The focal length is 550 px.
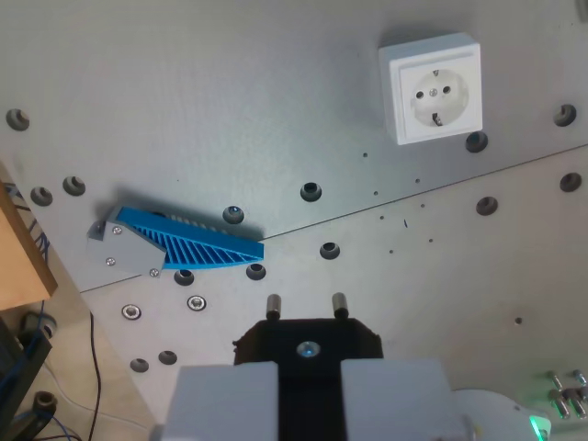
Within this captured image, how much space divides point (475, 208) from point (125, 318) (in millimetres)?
339

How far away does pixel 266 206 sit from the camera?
1.569 ft

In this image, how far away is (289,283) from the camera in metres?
0.516

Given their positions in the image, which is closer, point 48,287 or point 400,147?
point 400,147

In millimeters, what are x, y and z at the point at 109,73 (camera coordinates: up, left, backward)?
(116, 142, -426)

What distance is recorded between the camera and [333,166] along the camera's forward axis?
462mm

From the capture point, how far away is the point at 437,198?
0.478 metres

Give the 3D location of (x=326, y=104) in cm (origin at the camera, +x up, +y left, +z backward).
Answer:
(9.5, -2.3, -43.8)

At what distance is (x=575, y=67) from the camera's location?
42.8cm

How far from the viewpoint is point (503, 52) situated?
42.2 cm

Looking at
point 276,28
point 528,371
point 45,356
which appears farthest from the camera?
point 45,356

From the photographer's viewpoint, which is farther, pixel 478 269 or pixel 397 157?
pixel 478 269

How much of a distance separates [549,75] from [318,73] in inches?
6.99

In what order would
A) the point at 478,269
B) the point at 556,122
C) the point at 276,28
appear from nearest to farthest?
the point at 276,28
the point at 556,122
the point at 478,269

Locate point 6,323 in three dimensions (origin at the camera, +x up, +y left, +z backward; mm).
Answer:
(-296, 868, -1679)

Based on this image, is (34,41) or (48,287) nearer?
(34,41)

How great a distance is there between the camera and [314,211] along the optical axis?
1.579ft

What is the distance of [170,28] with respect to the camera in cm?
41.2

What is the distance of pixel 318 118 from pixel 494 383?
0.337m

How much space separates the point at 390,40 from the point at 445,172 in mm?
119

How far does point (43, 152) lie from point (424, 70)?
12.04 inches

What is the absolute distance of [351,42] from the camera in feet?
1.368

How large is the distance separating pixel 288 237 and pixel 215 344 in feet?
0.461
